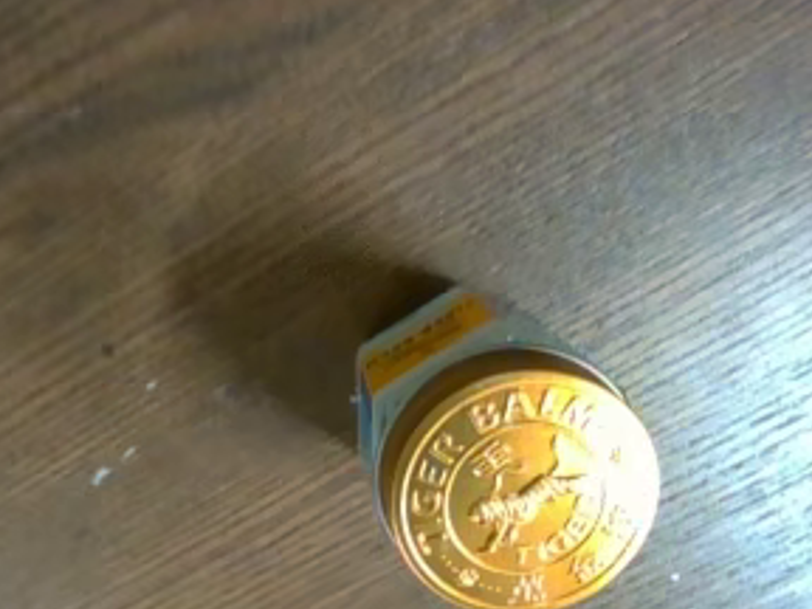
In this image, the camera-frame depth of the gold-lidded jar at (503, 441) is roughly 127 millimeters.
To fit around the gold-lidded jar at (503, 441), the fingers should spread 37 millimeters.
